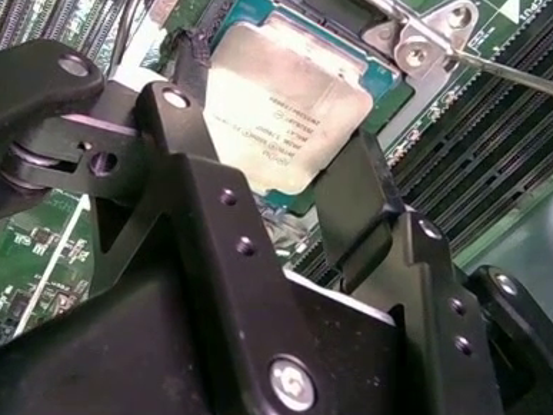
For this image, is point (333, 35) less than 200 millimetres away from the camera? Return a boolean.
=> true
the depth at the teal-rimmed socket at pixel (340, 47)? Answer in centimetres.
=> 14
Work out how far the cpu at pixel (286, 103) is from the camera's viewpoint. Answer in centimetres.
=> 15
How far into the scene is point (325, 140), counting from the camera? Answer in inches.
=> 6
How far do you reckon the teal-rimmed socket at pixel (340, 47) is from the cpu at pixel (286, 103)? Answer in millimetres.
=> 20
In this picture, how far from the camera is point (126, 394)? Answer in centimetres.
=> 6
